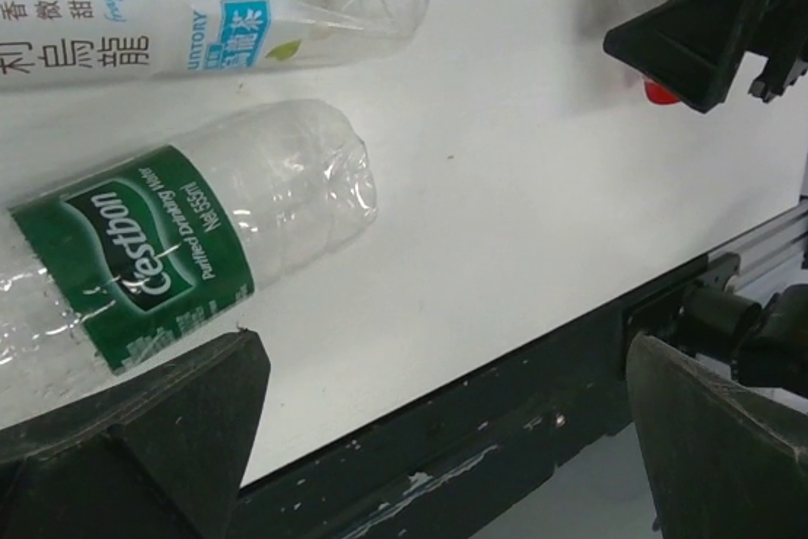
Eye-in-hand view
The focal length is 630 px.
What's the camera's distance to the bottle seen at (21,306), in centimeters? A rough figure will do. From the viewpoint of this photo, the bottle seen at (21,306) is 19 centimeters away.
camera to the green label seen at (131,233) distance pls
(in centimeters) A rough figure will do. The camera sees the green label seen at (131,233) at a depth of 20 centimeters.
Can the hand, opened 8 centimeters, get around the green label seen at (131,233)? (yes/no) Yes
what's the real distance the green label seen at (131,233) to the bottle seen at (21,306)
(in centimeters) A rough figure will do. Measured in 3D, the distance from the green label seen at (131,233) to the bottle seen at (21,306) is 4 centimeters.
